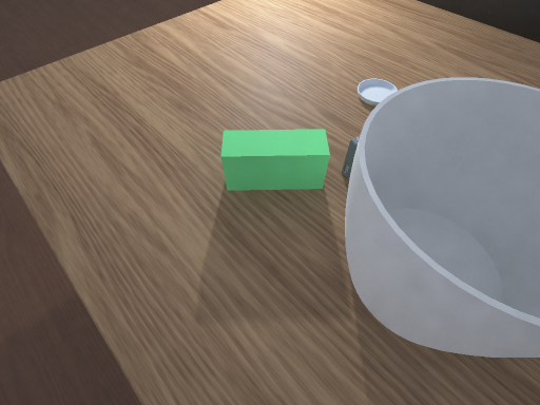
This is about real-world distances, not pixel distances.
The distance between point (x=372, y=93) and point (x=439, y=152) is 0.205m.
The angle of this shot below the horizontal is 54°.
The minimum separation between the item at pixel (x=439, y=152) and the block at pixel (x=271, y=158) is 0.045m.
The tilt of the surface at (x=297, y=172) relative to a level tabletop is 90°.
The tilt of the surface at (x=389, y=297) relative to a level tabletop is 82°.
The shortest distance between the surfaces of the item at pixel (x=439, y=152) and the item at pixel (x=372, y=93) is 0.167m.
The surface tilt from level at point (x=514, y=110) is 88°.
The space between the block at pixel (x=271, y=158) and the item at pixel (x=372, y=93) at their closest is 0.138m.
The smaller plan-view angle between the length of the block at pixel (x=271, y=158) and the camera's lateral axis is 1°.
